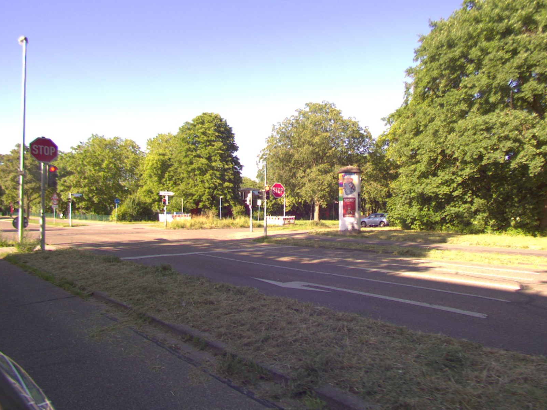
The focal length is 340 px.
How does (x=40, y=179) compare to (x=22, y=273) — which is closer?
(x=22, y=273)

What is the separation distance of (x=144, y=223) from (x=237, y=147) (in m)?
22.9

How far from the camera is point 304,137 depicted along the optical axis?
2779 cm

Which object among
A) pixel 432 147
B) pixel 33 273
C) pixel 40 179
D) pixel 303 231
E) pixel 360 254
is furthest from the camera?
pixel 40 179

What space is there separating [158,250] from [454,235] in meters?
14.4

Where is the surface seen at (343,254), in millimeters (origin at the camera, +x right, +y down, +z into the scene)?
(2736, 1858, 13159)

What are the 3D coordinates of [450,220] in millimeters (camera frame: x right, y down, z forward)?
(11637, 1021, 21995)

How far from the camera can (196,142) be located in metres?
60.9

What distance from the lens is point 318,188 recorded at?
2667cm

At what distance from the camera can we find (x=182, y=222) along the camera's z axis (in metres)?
35.9

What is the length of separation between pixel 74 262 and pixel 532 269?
41.2 feet

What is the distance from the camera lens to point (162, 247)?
14.9m

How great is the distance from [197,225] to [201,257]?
2424 centimetres

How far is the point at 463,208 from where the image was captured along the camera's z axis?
2014cm

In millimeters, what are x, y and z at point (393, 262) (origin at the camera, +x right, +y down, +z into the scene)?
(3805, 1768, 10662)

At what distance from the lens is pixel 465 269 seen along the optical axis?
9330mm

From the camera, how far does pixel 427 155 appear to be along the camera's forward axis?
20.6 m

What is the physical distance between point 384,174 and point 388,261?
75.3 ft

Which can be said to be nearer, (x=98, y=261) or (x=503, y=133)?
(x=98, y=261)

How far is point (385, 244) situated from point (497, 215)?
9.07 metres

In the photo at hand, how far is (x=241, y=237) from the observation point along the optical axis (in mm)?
22607

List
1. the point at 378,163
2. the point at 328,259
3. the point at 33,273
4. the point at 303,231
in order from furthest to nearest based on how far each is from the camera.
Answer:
the point at 378,163 > the point at 303,231 > the point at 328,259 > the point at 33,273

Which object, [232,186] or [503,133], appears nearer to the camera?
[503,133]
